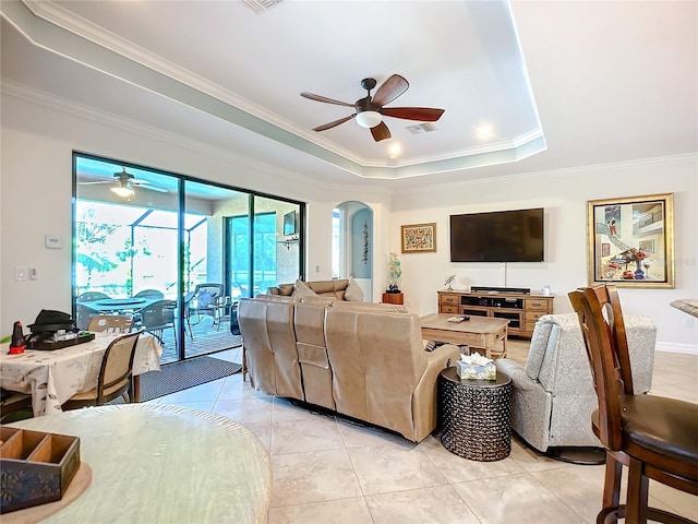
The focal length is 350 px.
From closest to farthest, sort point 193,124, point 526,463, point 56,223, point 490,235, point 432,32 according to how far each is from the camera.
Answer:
point 526,463 < point 432,32 < point 56,223 < point 193,124 < point 490,235

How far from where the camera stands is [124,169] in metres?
3.92

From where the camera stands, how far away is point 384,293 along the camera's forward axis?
696 cm

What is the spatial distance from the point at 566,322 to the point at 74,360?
2.85 m

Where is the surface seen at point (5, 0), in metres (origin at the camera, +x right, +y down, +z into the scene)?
(-2.13, -1.62, 2.19)

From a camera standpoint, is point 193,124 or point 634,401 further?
point 193,124

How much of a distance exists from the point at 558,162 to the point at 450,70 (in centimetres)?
286

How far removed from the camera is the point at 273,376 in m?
3.01

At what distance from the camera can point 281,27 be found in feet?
8.78

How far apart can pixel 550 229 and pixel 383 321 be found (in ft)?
15.3

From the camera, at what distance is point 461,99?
3828 mm

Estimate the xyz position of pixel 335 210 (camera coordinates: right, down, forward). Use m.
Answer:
(-0.32, -1.20, 8.23)

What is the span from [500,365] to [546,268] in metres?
3.80

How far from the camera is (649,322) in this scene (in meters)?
2.01

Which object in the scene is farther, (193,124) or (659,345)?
(659,345)

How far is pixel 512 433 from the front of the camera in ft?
8.39

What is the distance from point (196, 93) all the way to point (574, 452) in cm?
428

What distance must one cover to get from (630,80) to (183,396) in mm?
4671

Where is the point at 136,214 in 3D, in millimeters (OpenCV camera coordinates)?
(-2514, -562, 4195)

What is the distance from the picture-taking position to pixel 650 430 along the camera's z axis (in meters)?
1.18

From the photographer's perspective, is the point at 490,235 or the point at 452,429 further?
the point at 490,235

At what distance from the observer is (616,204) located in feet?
16.9

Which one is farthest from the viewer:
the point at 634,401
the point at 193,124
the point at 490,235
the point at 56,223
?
the point at 490,235
